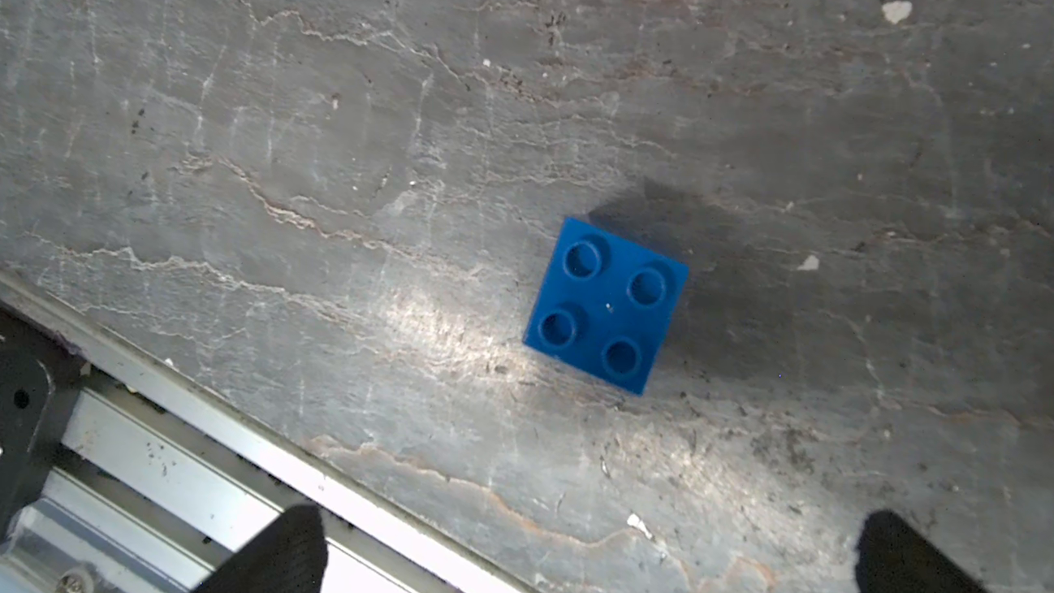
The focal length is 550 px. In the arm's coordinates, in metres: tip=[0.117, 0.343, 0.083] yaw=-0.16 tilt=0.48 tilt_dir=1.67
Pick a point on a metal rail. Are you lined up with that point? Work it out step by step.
Metal rail: at (186, 452)
Spot straight below the gripper: (633, 400)
Offset right in the picture ≈ -0.153 m
Offset up in the picture ≈ -0.025 m
Picture right, in the arm's axes = (cos(yaw), sin(yaw)) = (cos(-0.16), sin(-0.16)) = (0.987, -0.159)
Picture up, in the arm's axes = (-sin(yaw), cos(yaw)) = (0.159, 0.987)
Move = offset right × picture right + offset up × picture up = -0.153 × (0.987, -0.159) + (-0.025) × (0.159, 0.987) = (-0.155, 0.000) m
Target = tip + move = (0.117, 0.343) + (-0.155, 0.000) = (-0.038, 0.343) m
Distance to move = √((-0.155)² + 0.000²) = 0.155 m
Lined up (within 0.02 m)? 0.155 ≥ 0.02, so no
